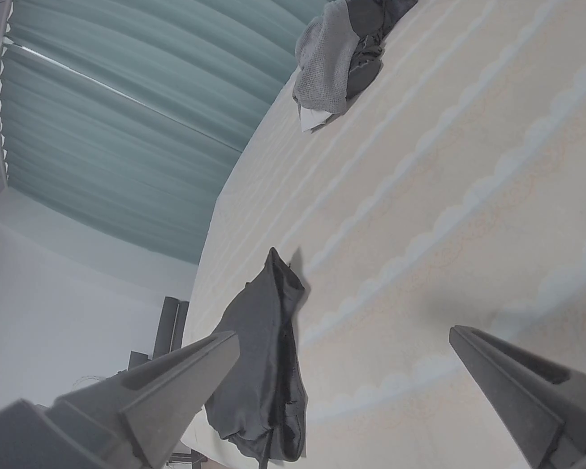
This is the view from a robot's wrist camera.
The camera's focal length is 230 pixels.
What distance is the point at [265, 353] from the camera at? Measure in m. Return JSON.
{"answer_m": 0.26}
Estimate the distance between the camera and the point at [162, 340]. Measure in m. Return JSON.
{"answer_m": 2.13}
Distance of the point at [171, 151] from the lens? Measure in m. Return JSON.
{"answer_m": 1.71}
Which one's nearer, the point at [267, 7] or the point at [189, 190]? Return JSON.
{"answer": "point at [267, 7]"}
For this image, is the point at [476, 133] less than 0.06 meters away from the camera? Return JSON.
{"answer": false}
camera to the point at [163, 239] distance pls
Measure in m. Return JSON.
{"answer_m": 2.43}
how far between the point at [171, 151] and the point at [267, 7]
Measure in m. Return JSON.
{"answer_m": 1.24}
